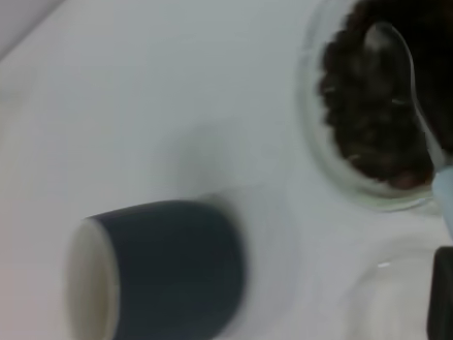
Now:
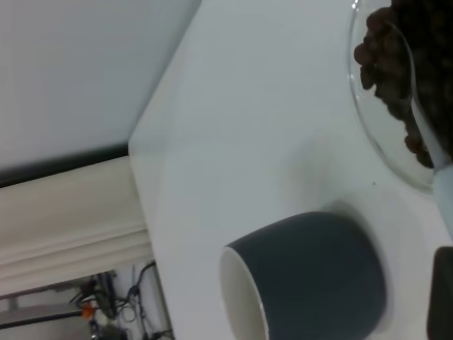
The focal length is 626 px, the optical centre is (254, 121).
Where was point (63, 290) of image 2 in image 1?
out of view
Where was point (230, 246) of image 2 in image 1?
[93, 219]
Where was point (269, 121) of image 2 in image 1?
[157, 98]
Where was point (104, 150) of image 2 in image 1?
out of view
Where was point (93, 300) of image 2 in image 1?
out of view
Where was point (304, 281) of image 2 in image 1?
[169, 271]
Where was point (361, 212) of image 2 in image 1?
[239, 211]
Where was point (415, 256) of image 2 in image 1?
[287, 266]
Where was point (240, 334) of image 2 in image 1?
[79, 316]
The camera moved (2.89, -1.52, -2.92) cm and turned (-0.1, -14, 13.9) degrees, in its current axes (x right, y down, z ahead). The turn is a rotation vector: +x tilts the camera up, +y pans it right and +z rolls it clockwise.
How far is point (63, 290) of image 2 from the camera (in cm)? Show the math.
Match in image 1: out of view, so can't triangulate
Depth by eye: about 219.5 cm
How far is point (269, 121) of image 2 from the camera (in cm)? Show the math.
Match in image 1: (157, 98)
Lens distortion: small
Without the rotation = (157, 98) rotated by (0.1, 14, -13.9) degrees = (307, 102)
Disparity in x = 307 - 269 = 38 px
Pixels from centre = 307 - 254 = 53 px
Depth = (focal length * move right - pixels from centre * move ahead) / disparity = (626 * 2.89 - 53 * (-2.92)) / 38 = (1809.14 - (-154.76)) / 38 = 1963.9 / 38 = 51.7 cm
